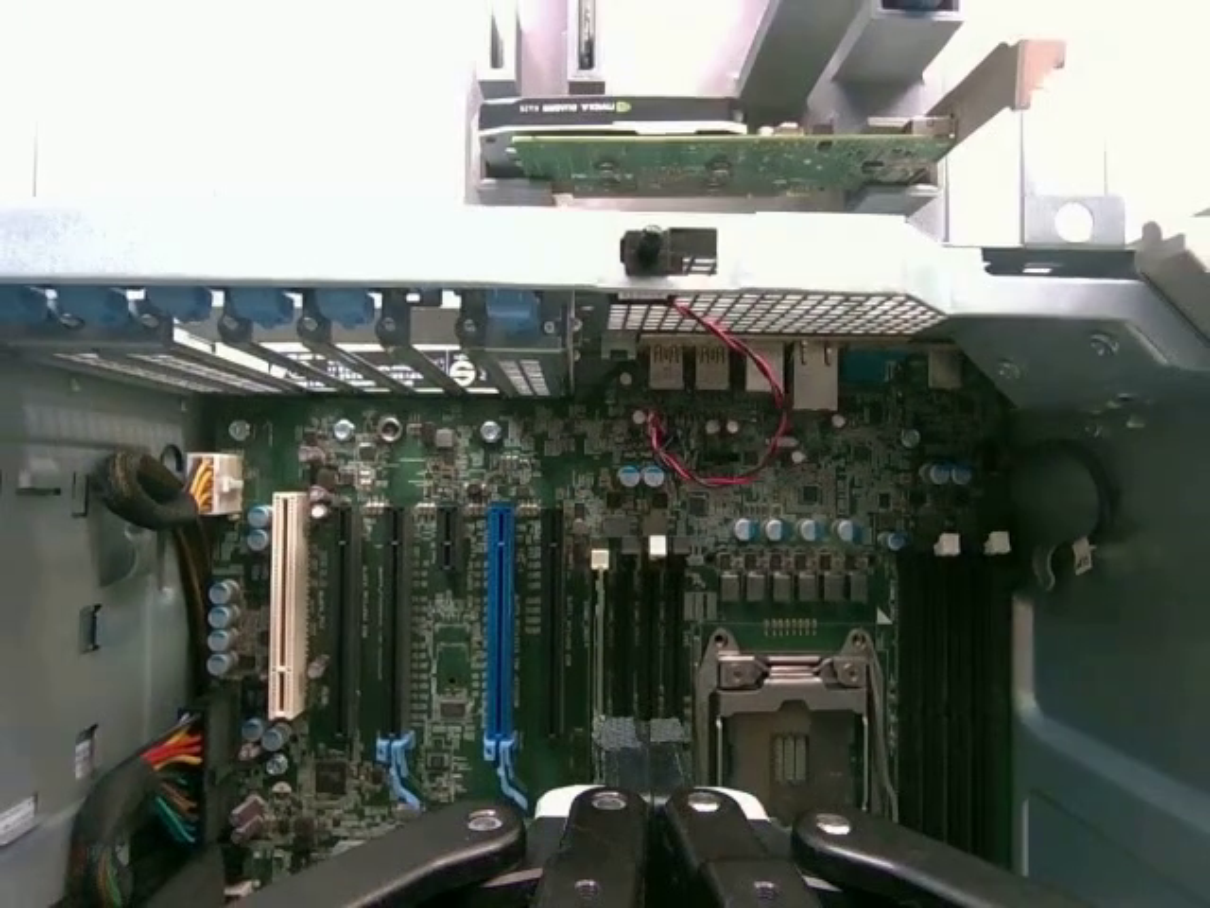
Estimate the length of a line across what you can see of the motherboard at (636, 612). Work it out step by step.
Physical size ≈ 27.1 cm
Edges: (212, 643), (897, 594)
Size in pixels = √((897 - 212)² + (643 - 594)²) = 687 px
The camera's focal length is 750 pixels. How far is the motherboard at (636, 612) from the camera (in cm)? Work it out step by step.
Distance = focal length · physical size / size in pixels = 750 · 27.1 / 687 = 29.6 cm
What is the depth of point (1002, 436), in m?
0.306
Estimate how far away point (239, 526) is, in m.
0.295
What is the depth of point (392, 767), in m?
0.280
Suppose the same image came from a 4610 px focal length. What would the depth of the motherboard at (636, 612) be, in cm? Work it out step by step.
Distance = focal length · physical size / size in pixels = 4610 · 27.1 / 687 = 181.9 cm
